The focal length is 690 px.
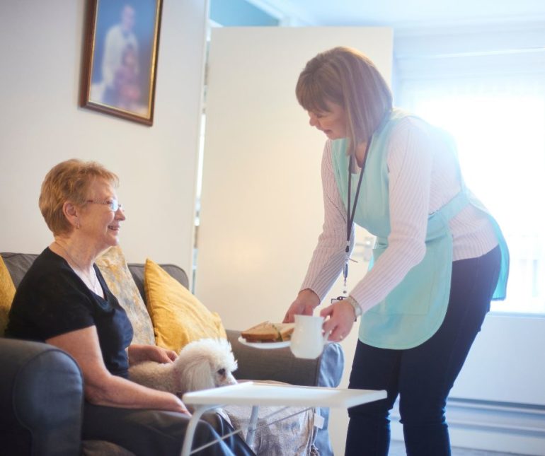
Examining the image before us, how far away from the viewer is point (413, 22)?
431 cm

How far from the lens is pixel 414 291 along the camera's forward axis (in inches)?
59.6

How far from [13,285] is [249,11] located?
110 inches

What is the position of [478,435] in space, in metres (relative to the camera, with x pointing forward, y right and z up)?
(3.92, 1.17, -1.18)

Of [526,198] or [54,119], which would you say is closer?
[54,119]

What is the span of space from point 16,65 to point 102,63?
1.40 feet

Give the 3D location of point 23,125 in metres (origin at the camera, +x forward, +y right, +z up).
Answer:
(2.40, -0.87, 0.36)

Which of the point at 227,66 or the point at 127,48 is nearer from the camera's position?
the point at 127,48

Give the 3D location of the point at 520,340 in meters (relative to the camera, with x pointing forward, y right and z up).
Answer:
(3.96, 1.42, -0.64)

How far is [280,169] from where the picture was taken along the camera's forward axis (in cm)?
366

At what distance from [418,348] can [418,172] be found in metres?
0.37

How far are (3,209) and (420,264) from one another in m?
1.49

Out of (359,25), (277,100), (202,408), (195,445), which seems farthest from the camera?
(359,25)

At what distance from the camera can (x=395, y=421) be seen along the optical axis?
13.4 ft

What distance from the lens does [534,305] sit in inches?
161

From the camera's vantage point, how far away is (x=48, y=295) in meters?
1.60

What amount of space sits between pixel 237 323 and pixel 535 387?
1.74 meters

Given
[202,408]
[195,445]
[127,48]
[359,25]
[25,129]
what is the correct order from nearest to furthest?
[202,408] → [195,445] → [25,129] → [127,48] → [359,25]

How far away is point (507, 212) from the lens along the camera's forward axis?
13.7 feet

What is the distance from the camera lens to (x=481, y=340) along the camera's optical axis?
4020 millimetres

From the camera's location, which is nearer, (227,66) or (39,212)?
(39,212)

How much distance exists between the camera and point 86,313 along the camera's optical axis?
162 cm

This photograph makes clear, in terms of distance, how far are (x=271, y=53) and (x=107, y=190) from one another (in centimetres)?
203
